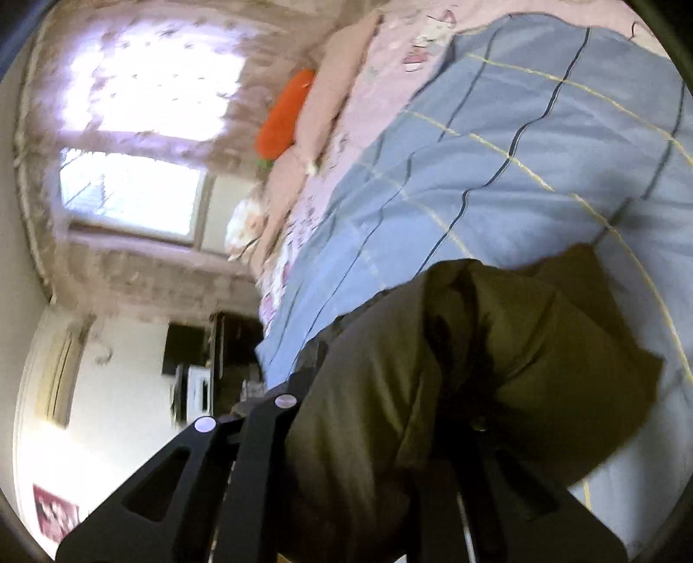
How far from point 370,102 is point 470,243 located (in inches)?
22.50

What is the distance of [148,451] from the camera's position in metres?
1.273

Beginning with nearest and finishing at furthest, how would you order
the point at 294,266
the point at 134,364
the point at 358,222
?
the point at 358,222
the point at 294,266
the point at 134,364

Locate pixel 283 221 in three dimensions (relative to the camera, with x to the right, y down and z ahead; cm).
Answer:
(-26.6, -28.3, 117.5)

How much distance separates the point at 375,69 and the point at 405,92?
0.979ft

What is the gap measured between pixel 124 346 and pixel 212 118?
75.54 inches

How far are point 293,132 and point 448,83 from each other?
90.2cm

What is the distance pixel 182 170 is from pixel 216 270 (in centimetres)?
71.1

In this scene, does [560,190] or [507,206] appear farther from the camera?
[507,206]

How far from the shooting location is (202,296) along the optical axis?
174.7 centimetres

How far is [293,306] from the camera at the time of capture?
85.3 centimetres

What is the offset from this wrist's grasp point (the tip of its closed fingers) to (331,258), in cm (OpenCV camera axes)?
(-2.9, -9.8, 53.3)

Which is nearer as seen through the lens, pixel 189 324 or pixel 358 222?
pixel 358 222

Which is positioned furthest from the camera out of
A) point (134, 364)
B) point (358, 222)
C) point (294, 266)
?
point (134, 364)

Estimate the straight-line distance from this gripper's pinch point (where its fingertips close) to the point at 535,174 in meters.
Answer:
0.282

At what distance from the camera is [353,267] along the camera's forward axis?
56.0cm

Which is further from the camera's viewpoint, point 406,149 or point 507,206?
point 406,149

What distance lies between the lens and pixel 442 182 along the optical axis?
1.167ft

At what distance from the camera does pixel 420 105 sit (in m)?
0.421

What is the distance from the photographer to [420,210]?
1.303ft

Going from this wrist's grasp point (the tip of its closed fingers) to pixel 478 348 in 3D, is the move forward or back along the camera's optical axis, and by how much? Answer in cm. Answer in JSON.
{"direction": "back", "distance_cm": 4.5}

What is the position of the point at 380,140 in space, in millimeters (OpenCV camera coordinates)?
(86, -321, 535)

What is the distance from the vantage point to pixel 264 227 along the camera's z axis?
46.99 inches

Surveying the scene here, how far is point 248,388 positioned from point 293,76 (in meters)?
1.927

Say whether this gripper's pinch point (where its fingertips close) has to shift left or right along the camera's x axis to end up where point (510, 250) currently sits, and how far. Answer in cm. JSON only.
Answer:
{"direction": "right", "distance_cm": 18.4}

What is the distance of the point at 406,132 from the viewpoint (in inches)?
17.94

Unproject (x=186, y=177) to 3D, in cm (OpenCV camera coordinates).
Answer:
(-96.8, -65.7, 136.6)
